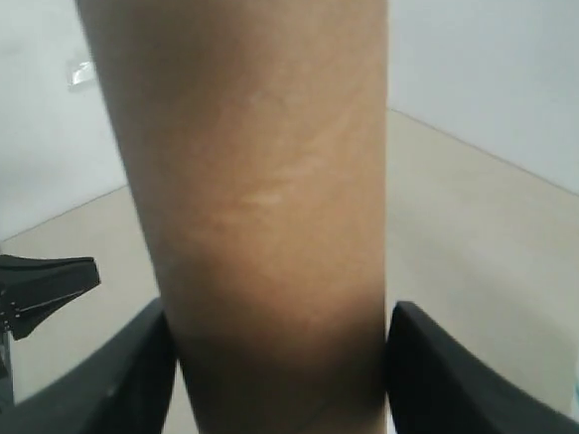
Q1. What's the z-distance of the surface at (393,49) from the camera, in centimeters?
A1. 81.4 cm.

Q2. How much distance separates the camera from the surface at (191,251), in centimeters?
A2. 8.2 cm, roughly.

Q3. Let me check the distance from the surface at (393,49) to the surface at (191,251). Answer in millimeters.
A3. The distance is about 808 mm.

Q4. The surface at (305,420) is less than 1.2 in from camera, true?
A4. No

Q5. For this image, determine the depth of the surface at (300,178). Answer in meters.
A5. Its depth is about 0.075 m.

